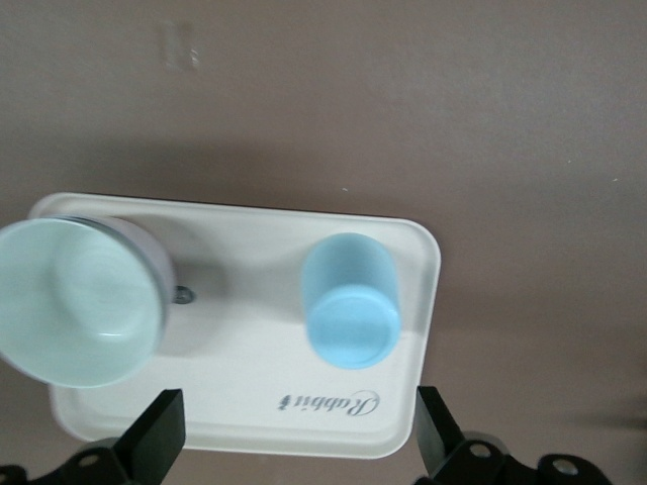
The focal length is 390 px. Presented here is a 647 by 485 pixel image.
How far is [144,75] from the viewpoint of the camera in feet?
0.879

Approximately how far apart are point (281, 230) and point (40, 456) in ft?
1.040

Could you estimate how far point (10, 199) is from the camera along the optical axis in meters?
0.292

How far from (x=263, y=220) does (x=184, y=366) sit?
148 mm

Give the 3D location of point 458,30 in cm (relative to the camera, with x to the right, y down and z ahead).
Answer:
(8.9, -14.5, 26.1)

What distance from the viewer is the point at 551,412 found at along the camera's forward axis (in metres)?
0.352

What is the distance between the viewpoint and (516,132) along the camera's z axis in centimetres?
28.1

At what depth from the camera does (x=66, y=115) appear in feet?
0.903

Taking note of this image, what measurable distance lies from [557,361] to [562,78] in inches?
9.04

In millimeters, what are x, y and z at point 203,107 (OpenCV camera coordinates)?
(-86, -98, 274)

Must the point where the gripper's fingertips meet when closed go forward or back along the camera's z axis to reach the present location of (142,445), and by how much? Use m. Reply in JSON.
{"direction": "back", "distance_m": 0.049}

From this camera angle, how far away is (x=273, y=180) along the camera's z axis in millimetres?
290

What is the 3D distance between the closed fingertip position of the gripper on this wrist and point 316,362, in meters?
0.174

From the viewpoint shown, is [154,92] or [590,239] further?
[590,239]

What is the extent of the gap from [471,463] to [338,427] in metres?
0.278

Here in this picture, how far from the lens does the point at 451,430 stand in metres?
0.116

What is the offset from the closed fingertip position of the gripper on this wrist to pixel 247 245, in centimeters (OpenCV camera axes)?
(-5.1, -6.4, 13.9)

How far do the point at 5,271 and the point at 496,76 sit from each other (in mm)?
355

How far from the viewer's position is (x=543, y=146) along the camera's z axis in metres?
0.284

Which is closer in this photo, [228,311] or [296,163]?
[296,163]

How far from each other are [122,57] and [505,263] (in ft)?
1.045

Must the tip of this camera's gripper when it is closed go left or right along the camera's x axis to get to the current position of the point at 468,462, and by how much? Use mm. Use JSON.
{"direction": "right", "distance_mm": 47}

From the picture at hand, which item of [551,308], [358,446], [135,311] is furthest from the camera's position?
[358,446]

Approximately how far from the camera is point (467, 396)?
0.347m

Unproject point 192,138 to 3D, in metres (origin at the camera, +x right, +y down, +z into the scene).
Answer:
(-0.096, -0.078, 0.281)

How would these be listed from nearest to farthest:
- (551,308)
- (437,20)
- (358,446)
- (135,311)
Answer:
(437,20) → (135,311) → (551,308) → (358,446)

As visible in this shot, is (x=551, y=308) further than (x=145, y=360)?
Yes
